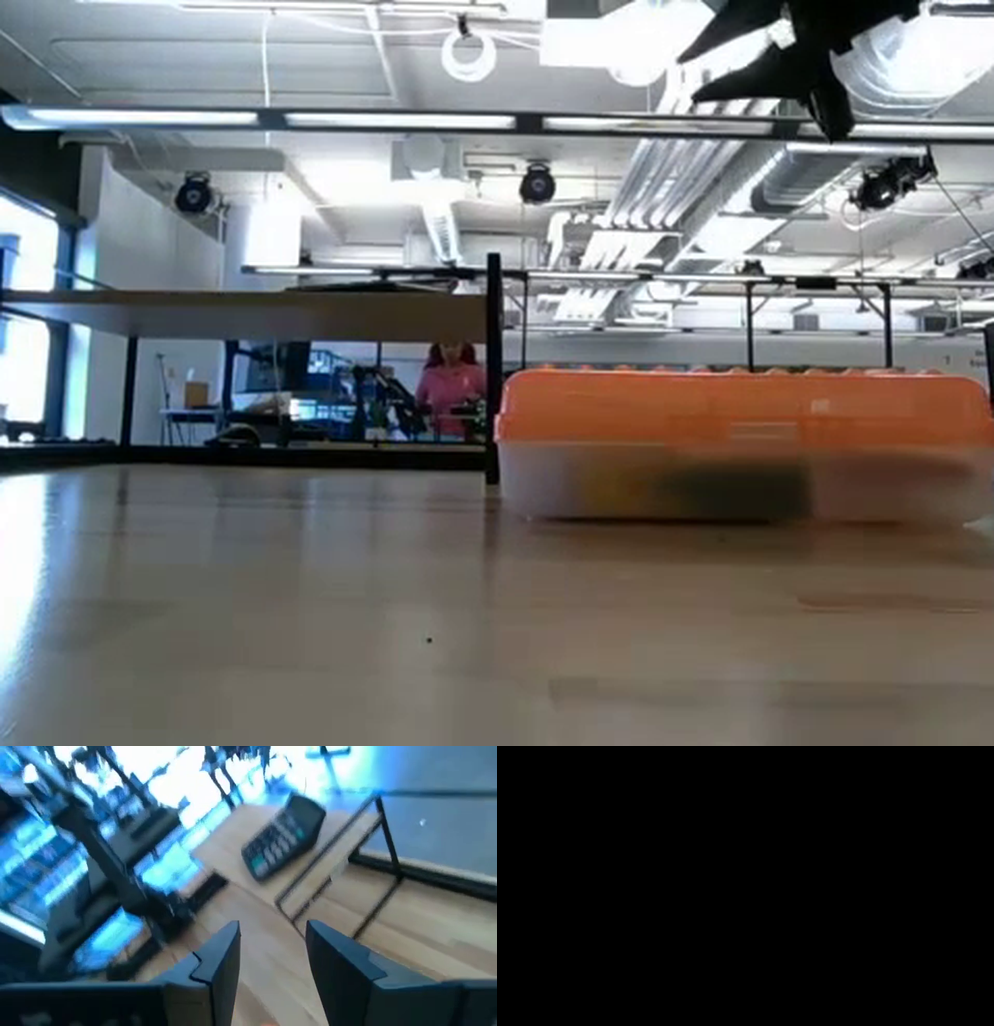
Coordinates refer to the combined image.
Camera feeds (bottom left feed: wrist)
**how much do we shift the wrist sideways to center the fingers on the calculator @ column 285, row 835
(Unit: cm) Count right as positive.**
3.8

**what's the forward distance to the calculator @ column 285, row 835 from the fingertips along the tool axis
(Unit: cm)**
29.7

